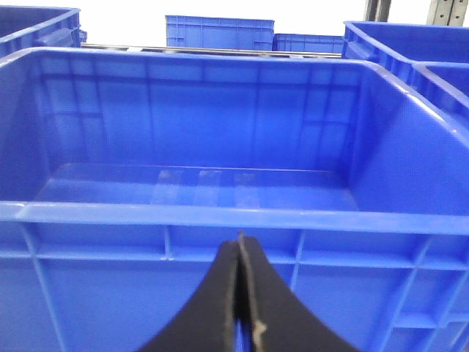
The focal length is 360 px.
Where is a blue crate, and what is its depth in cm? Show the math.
Pixel: (186, 31)
Opposite edges: (166, 30), (273, 35)
Apparent size = sqrt((273 - 166)**2 + (35 - 30)**2) = 107 px
True size ~ 31.8 cm
Depth = focal length * true size / apparent size = 360 * 31.8 / 107 = 107.0 cm
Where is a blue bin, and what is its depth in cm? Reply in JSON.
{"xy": [141, 158], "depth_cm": 46.7}
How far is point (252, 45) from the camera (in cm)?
109.9
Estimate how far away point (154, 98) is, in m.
0.43
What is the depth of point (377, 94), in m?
0.38
